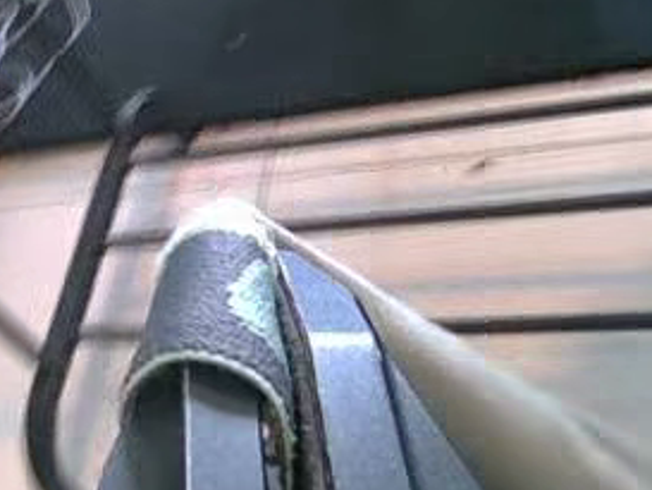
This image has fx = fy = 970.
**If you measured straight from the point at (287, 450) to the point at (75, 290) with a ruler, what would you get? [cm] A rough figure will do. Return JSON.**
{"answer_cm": 87}

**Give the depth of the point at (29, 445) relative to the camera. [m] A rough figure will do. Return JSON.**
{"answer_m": 0.85}

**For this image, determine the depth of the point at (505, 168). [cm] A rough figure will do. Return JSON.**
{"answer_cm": 99}

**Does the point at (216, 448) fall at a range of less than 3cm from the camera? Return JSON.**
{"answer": false}

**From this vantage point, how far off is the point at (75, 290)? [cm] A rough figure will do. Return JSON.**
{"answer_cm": 91}

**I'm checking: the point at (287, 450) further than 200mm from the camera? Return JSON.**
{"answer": false}

